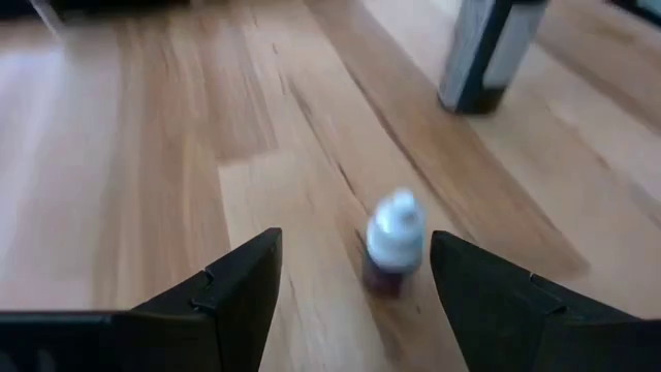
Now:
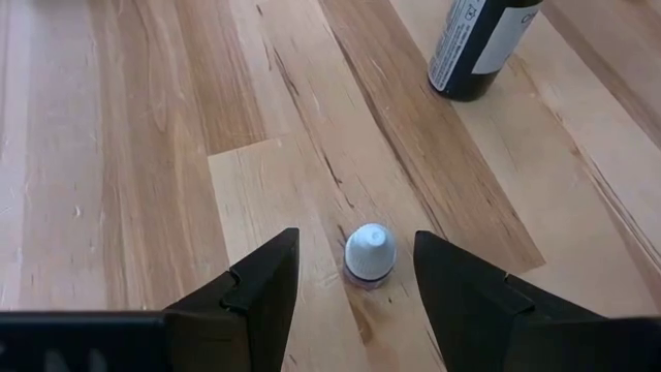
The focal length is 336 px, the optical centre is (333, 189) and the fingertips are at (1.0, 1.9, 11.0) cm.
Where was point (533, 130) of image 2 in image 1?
[551, 141]
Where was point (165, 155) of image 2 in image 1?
[174, 165]
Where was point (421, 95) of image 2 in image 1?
[434, 112]
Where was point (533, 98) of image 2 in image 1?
[546, 114]
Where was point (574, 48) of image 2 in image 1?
[578, 74]
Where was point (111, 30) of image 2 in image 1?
[135, 63]
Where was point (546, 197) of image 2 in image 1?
[579, 203]
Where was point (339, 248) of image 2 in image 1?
[356, 252]
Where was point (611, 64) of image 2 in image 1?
[620, 87]
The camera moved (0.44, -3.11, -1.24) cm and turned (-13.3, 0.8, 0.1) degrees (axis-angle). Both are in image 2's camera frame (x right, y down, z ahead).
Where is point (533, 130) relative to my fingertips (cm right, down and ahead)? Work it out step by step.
In image 1: (551, 141)
Lens distortion: small
With the camera's turn undone = (551, 141) rotated by (13.3, -0.8, -0.1) degrees = (558, 58)
Shift in y = 58 - 130 = -72 px
Pixels from centre = 58 - 189 = -131 px
Depth = (focal length × move down - pixels from centre × move ahead) / shift = (336 × (-3.11) - (-131) × (-1.24)) / (-72) = (-1044.96 - 162.44) / (-72) = -1207.4 / (-72) = 16.8 cm
Right of the camera ≈ 10.2 cm
Down from the camera ≈ -2.9 cm
From the fingertips = (right, down, depth) - fingertips = (10.2, -2.9, 16.8) - (1.0, 1.9, 11.0) = (9.2, -4.8, 5.8) cm
Between the fingers? no
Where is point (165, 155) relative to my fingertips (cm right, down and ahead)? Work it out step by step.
In image 1: (174, 165)
Lens distortion: small
With the camera's turn undone = (174, 165) rotated by (13.3, -0.8, -0.1) degrees = (161, 84)
Shift in y = 84 - 155 = -71 px
Pixels from centre = 84 - 189 = -105 px
Depth = (focal length × move down - pixels from centre × move ahead) / shift = (336 × (-3.11) - (-105) × (-1.24)) / (-71) = (-1044.96 - 130.2) / (-71) = -1175.16 / (-71) = 16.6 cm
Right of the camera = (x - centre x) × depth / focal length = (165 - 333) × 16.6 / 336 = -8.3 cm
Down from the camera = (y - centre y) × depth / focal length = (155 - 189) × 16.6 / 336 = -1.7 cm
From the fingertips = (right, down, depth) - fingertips = (-8.3, -1.7, 16.6) - (1.0, 1.9, 11.0) = (-9.3, -3.6, 5.6) cm
Between the fingers? no
